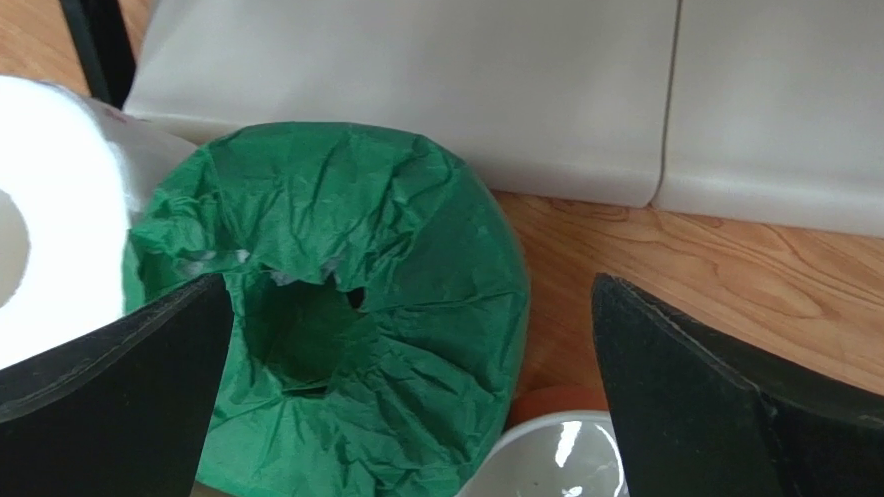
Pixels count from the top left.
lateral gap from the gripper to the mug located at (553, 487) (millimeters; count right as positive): 59
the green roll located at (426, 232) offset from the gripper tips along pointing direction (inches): 0.8
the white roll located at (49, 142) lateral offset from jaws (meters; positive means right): -0.107
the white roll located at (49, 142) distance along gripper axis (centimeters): 5.6
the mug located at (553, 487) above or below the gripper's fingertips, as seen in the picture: below
